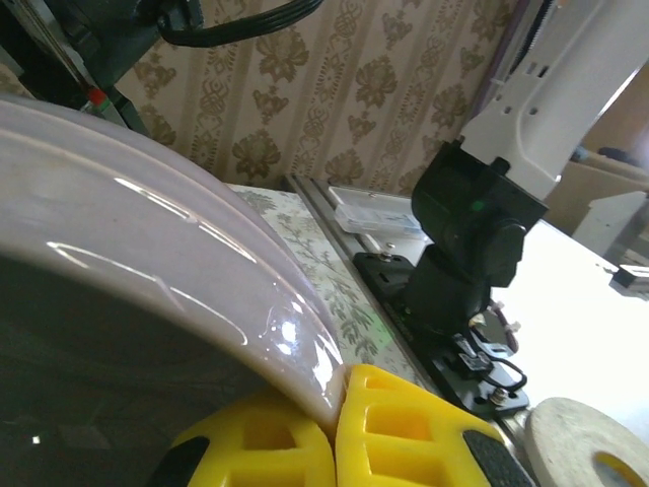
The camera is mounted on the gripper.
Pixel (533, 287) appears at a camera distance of 52cm.
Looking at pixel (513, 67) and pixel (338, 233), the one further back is pixel (513, 67).
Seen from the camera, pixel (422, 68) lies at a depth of 57cm.
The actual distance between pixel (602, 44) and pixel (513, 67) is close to 39cm.
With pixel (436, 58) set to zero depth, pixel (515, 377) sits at -24cm.
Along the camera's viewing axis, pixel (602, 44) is 24cm out.
